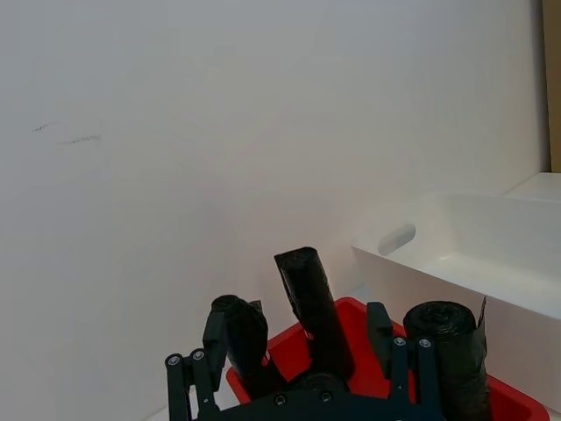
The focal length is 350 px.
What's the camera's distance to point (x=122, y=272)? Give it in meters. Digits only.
0.399

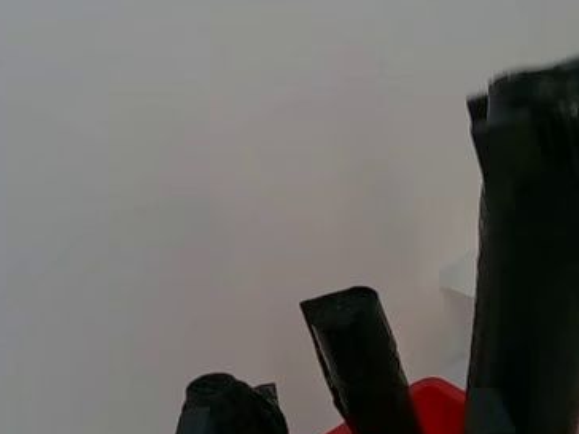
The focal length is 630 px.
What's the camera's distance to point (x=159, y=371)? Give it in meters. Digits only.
0.447

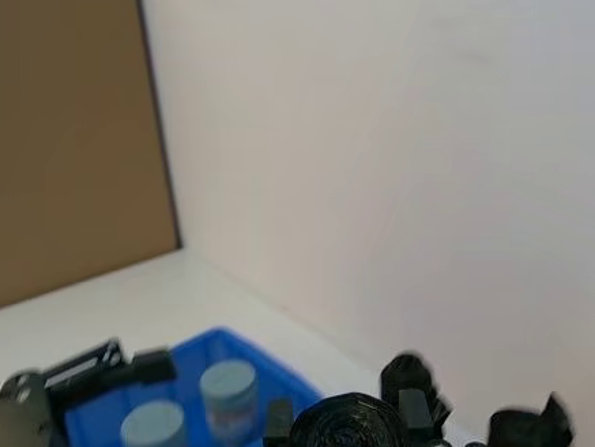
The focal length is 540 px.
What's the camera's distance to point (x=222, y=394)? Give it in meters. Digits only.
0.461

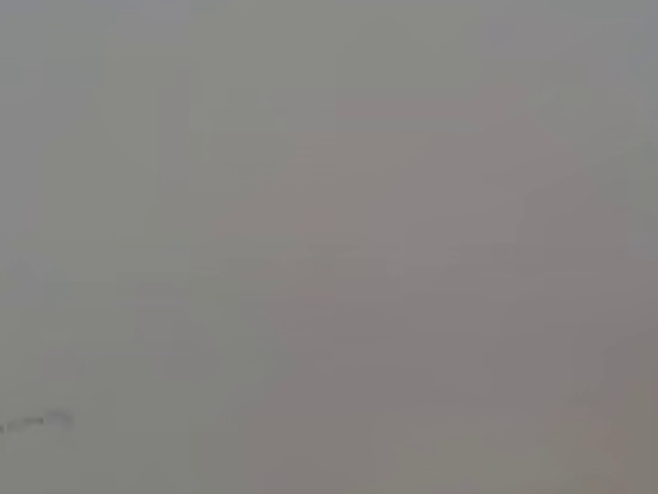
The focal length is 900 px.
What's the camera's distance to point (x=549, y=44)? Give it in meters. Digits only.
0.484

